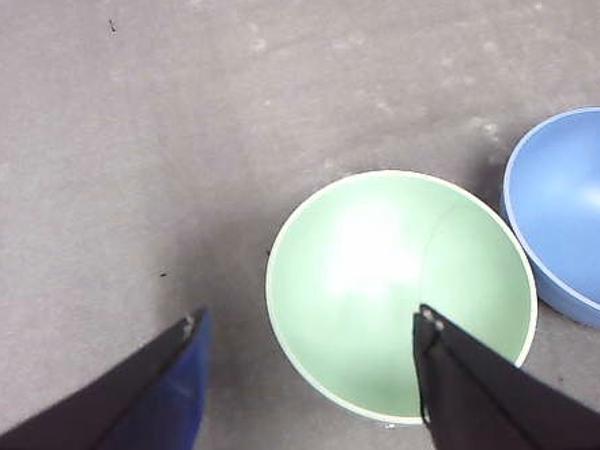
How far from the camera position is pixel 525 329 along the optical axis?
0.322 m

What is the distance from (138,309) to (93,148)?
14.1cm

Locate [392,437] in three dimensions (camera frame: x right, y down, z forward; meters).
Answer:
(0.056, 0.129, 0.380)

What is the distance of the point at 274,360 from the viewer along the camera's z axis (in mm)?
403

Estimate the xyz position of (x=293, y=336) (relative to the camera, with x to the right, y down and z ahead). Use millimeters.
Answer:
(-4, 62, 347)

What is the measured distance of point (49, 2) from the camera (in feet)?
1.833

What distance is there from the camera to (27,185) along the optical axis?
46.7 centimetres

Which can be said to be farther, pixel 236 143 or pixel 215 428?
pixel 236 143

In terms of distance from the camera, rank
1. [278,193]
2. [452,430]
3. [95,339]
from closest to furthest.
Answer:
1. [452,430]
2. [95,339]
3. [278,193]

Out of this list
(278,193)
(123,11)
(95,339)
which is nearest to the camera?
(95,339)

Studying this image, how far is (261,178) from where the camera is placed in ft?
1.533

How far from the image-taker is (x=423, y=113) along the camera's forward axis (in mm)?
494

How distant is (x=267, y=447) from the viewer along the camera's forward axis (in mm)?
378

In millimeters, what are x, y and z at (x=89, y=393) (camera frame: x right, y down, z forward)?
(-32, 25, 95)

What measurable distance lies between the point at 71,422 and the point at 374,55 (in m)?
0.481

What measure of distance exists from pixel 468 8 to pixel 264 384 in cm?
37.5

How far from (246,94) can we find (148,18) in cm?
12.6

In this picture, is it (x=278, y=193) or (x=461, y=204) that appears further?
(x=278, y=193)

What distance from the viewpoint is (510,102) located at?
0.497 m

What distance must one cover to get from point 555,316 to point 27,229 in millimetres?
372

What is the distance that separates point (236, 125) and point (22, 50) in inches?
8.01

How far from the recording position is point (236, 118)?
0.494 m

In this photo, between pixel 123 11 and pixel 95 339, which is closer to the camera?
pixel 95 339
